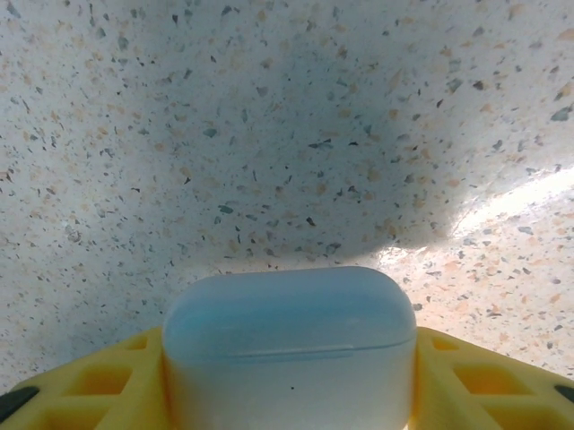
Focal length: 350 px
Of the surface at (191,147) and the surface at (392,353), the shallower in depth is the surface at (392,353).
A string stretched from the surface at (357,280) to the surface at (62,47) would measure 111 mm.
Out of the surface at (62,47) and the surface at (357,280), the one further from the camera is the surface at (62,47).
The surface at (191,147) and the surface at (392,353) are 83 mm apart.
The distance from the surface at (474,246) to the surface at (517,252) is 12 mm.
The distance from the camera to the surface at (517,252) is 104 mm.
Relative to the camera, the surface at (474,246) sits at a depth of 106 mm.
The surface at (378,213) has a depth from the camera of 108 mm.
